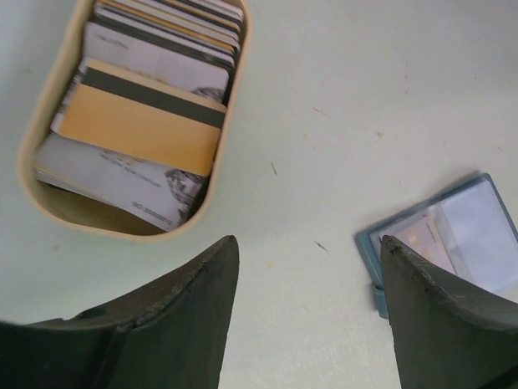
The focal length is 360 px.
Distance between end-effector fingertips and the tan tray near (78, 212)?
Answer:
147mm
